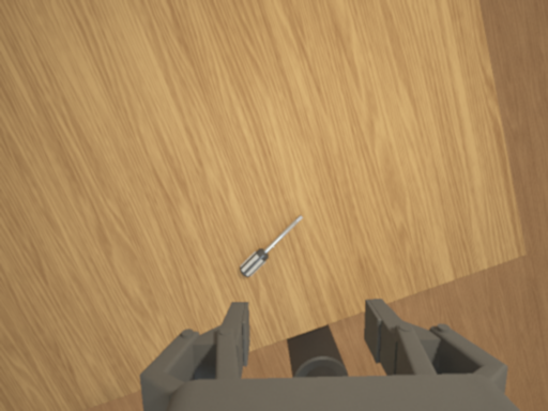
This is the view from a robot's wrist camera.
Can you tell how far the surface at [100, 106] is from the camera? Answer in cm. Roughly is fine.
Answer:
41 cm
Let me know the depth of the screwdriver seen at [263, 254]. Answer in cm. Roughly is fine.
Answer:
44 cm
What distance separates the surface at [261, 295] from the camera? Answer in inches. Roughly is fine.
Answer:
19 in
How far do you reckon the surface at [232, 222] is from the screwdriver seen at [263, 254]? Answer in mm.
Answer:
66 mm
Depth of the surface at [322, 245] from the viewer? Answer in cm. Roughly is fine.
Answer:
47 cm
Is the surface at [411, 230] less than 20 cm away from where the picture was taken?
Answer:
No
